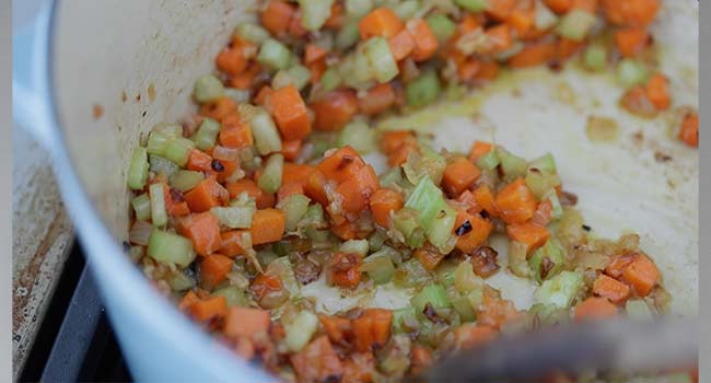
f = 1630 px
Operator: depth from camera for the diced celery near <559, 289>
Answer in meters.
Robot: 0.381
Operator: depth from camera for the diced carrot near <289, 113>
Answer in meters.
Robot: 0.406
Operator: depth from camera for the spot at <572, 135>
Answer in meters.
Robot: 0.432
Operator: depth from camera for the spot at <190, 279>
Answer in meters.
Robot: 0.373
